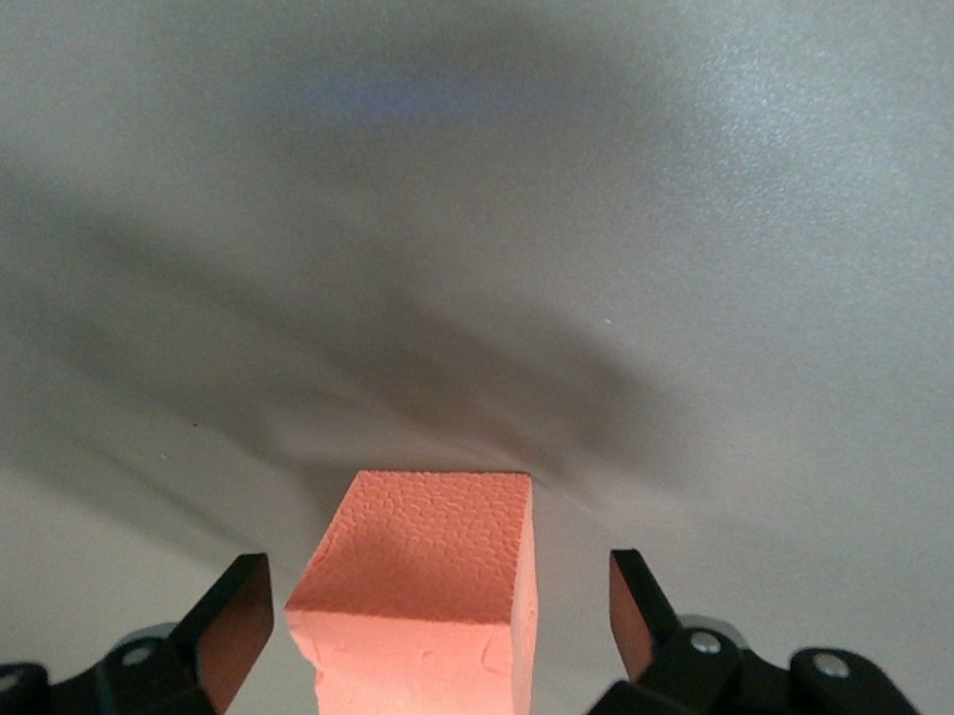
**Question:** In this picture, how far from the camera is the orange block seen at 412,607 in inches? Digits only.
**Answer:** 5.4

